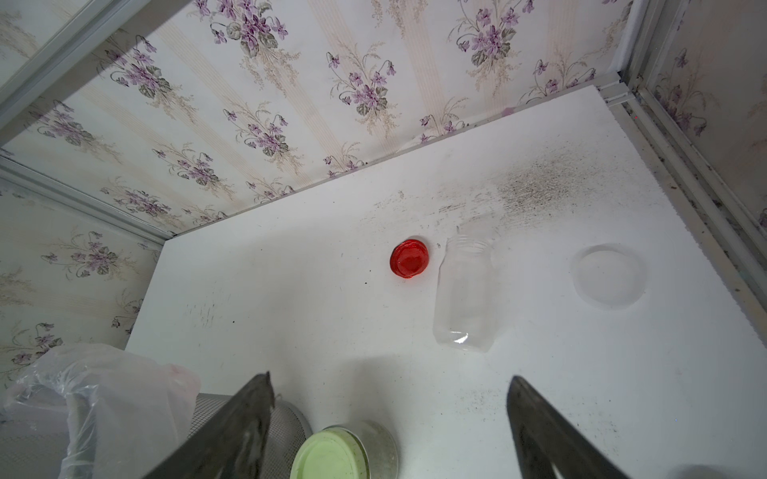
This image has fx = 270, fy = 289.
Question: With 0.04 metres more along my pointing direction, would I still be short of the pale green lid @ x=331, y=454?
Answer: yes

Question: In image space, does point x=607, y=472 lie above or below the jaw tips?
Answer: In the frame, point x=607, y=472 is below the jaw tips.

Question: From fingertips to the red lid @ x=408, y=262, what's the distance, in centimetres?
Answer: Around 35.0 centimetres to the red lid @ x=408, y=262.

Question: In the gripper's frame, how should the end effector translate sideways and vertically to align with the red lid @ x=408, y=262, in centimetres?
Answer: Shift 3.4 centimetres right and 14.3 centimetres down.

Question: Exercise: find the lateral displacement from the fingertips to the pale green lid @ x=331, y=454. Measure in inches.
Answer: 2.2 inches left.

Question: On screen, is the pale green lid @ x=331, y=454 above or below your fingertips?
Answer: The pale green lid @ x=331, y=454 appears below the fingertips in the frame.

